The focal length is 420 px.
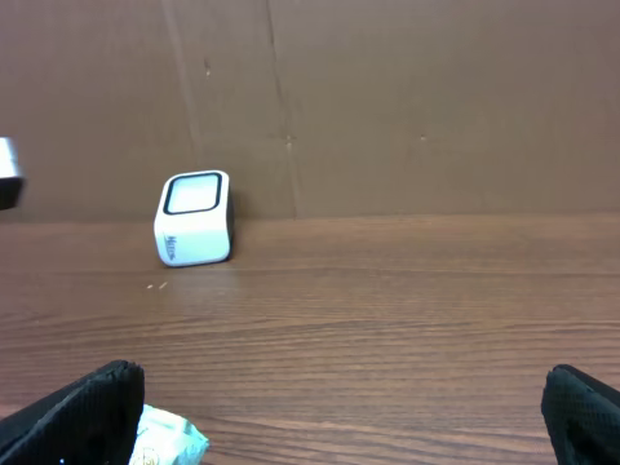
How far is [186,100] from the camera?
616 mm

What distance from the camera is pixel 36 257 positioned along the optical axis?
62.7 cm

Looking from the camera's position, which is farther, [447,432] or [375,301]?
[375,301]

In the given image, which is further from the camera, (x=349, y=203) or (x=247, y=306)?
(x=349, y=203)

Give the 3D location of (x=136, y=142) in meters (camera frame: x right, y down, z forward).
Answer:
(-0.264, -0.138, 0.665)

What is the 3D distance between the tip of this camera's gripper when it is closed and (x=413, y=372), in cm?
26.8

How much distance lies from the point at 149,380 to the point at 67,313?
17.6 centimetres

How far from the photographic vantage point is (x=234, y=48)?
56.8 cm

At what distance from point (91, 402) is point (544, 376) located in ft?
1.099

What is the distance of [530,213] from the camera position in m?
0.576

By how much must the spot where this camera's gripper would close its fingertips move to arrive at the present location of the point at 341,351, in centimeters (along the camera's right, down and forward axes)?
(2.1, 7.2, 27.7)

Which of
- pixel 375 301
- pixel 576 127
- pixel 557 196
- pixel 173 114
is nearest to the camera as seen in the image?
pixel 375 301

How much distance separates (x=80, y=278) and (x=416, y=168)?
46.8 cm

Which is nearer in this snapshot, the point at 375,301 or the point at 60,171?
the point at 375,301

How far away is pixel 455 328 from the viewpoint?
1.241ft

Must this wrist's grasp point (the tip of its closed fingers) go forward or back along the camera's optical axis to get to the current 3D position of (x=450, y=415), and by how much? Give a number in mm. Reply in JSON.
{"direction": "forward", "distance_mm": 201}

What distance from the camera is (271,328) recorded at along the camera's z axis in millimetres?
413

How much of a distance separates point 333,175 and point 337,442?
40.0 centimetres

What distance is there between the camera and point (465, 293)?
42.4 centimetres

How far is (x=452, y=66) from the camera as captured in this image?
51.9cm

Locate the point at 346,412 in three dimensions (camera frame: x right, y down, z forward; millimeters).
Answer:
(28, 135, 311)

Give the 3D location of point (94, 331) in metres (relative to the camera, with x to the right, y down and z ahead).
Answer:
(-0.219, 0.101, 0.447)

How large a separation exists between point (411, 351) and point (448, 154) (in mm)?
315

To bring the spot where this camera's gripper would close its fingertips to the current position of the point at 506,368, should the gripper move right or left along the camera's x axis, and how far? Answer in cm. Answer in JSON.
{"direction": "right", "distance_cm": 15.2}

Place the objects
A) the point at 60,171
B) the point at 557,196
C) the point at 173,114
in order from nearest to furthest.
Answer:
the point at 557,196
the point at 173,114
the point at 60,171

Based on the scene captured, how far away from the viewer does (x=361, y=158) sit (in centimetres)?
59.7

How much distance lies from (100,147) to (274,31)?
0.339 m
